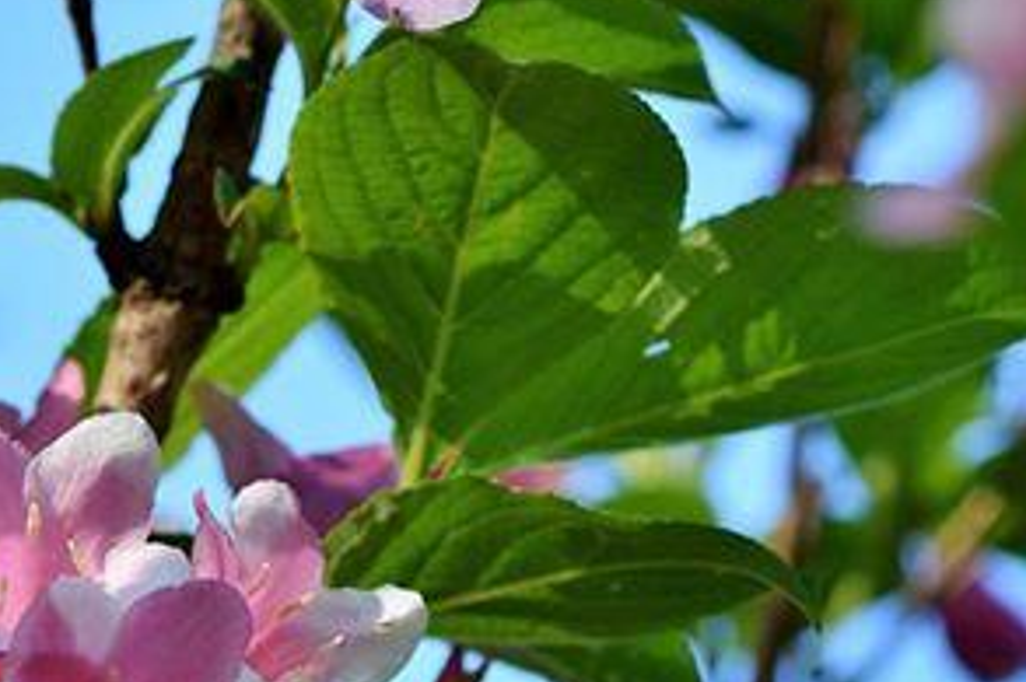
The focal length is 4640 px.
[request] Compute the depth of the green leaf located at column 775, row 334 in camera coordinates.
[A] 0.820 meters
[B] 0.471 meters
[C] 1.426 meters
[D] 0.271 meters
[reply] [B] 0.471 meters
